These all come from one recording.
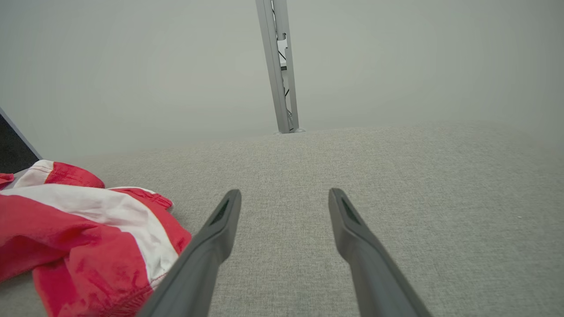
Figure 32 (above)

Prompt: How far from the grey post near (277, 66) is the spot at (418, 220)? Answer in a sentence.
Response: The distance separating the spot at (418, 220) and the grey post near (277, 66) is roughly 53.7 centimetres.

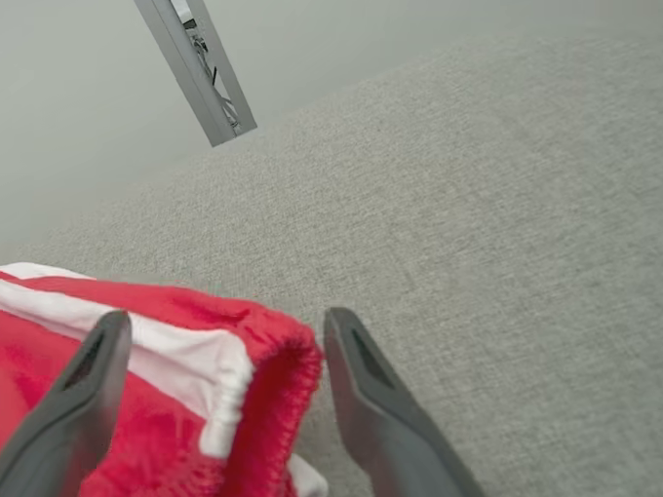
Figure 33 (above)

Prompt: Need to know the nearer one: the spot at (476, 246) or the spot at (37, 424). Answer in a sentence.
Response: Checking the spot at (476, 246) against the spot at (37, 424), the one with less depth is the spot at (37, 424).

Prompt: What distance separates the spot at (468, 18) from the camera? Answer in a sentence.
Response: Measured from the camera, the spot at (468, 18) is 61.2 centimetres away.

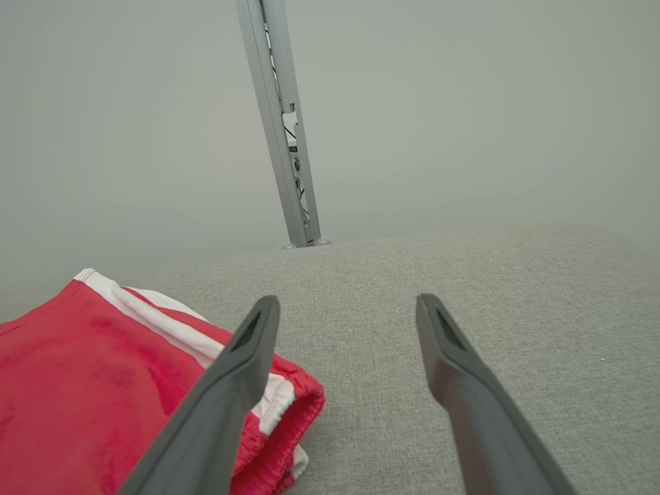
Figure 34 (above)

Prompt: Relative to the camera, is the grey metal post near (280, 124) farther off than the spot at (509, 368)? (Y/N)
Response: Y

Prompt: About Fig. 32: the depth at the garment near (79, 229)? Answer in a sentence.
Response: As far as I can tell, the garment near (79, 229) is 16.0 centimetres from the camera.

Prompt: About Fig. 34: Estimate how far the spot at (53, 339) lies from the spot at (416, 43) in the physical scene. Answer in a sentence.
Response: Taking depth into account, the spot at (416, 43) and the spot at (53, 339) are 61.8 centimetres apart.

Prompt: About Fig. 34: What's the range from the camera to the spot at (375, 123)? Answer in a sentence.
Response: The spot at (375, 123) is at a depth of 62.1 centimetres.

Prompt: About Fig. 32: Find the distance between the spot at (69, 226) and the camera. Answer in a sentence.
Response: Relative to the camera, the spot at (69, 226) sits at a depth of 15.8 centimetres.

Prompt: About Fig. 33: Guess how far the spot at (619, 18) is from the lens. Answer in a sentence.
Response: The spot at (619, 18) sits 28.1 centimetres from the camera.

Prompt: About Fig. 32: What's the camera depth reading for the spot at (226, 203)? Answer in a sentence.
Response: From the lens, the spot at (226, 203) is about 9.5 centimetres away.

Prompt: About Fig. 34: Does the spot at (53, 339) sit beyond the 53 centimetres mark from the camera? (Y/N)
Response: N

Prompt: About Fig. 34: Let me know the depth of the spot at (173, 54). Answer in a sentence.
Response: The spot at (173, 54) sits 57.8 centimetres from the camera.

